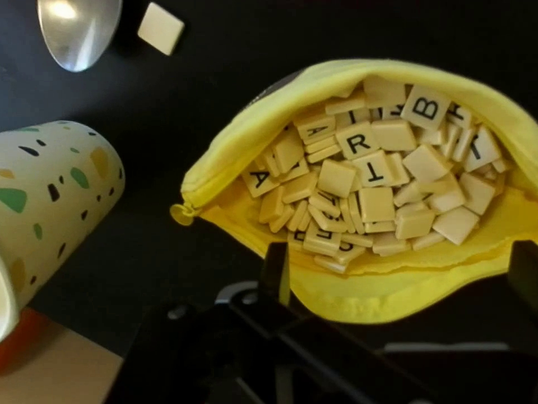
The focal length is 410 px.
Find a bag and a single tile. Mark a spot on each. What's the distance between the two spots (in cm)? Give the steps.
Bag: at (389, 303), depth ≈ 20.8 cm
Single tile: at (161, 29), depth ≈ 21.3 cm
Difference across the image ≈ 18.3 cm
Depth difference = 21.3 − 20.8 = 0.5 cm
Straight-line distance = √(difference across the image² + depth difference²) = √(18.3² + 0.5²) = 18.3 cm
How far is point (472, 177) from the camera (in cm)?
20.8
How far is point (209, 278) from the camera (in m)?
0.286
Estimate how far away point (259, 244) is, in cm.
21.1
